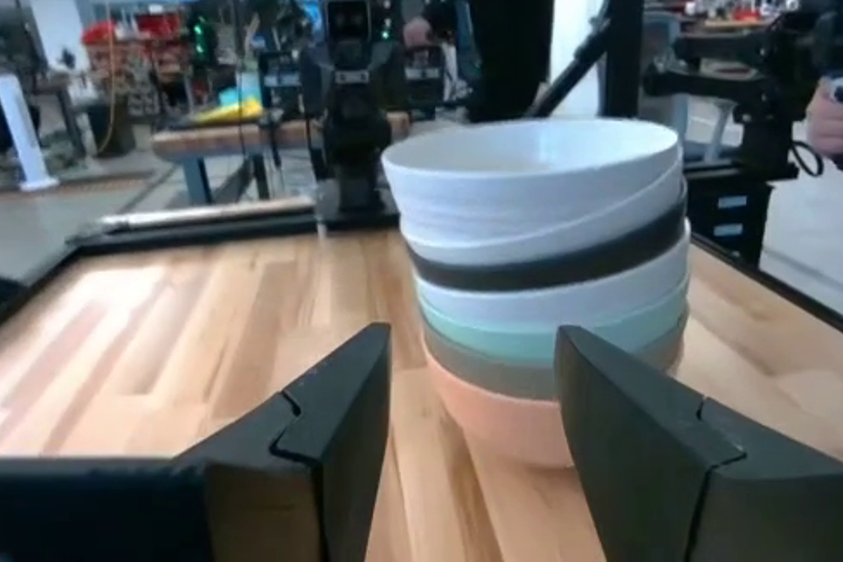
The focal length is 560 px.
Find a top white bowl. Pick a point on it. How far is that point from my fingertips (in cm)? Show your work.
Where the fingertips would meet: at (484, 354), depth ≈ 11.0 cm
Top white bowl: at (503, 153), depth ≈ 35.4 cm
Ahead = object depth - fingertip depth = 35.4 - 11.0 = 24.4 cm
Right of the fingertips ≈ 3.5 cm
Down from the fingertips ≈ -8.4 cm
Straight-line distance = √(ahead² + right² + down²) = √(24.4² + 3.5² + (-8.4)²) = 26.0 cm
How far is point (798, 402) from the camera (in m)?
0.37
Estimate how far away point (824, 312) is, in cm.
46.6
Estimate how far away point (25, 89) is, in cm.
447.4
